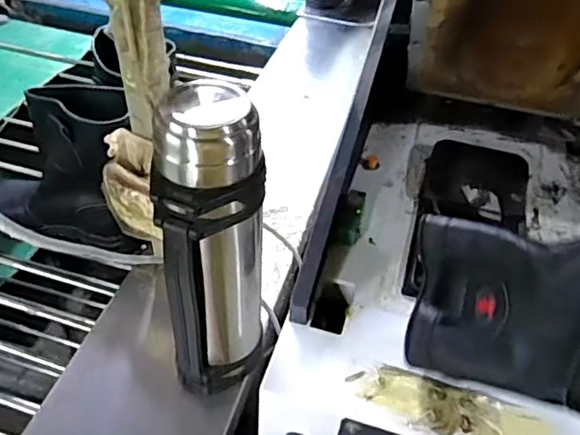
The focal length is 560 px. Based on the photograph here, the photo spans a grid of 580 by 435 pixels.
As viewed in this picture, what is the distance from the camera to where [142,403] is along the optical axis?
0.71m

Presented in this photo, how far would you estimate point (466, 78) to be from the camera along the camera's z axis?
0.84 metres

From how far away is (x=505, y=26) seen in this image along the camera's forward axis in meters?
0.76

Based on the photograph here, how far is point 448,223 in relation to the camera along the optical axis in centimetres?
57.2

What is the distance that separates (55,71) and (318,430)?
1.13 meters

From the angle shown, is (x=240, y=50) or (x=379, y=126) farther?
(x=240, y=50)

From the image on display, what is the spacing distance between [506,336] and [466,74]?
0.46 meters

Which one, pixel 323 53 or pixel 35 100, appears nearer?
pixel 35 100

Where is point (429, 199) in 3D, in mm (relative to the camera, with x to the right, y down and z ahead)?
(196, -26, 787)

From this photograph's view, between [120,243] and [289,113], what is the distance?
50.0 centimetres

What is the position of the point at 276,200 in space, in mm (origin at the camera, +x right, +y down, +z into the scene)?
(-24, -30, 1005)

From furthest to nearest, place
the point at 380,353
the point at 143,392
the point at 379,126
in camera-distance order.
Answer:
the point at 379,126 > the point at 143,392 > the point at 380,353

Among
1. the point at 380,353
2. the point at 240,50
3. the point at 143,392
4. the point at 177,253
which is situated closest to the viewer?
the point at 177,253

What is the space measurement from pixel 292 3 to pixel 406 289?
49.13 inches

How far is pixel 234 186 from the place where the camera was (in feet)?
1.79

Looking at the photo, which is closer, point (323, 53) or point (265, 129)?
point (265, 129)

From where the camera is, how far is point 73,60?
4.664ft

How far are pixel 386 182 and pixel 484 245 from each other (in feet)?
1.02

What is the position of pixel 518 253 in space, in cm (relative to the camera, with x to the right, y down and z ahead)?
(20.5, 3.3, 50.6)

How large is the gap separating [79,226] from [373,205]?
0.48 metres

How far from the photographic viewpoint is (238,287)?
2.168 ft

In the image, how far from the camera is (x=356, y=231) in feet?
2.45

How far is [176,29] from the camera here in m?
1.51
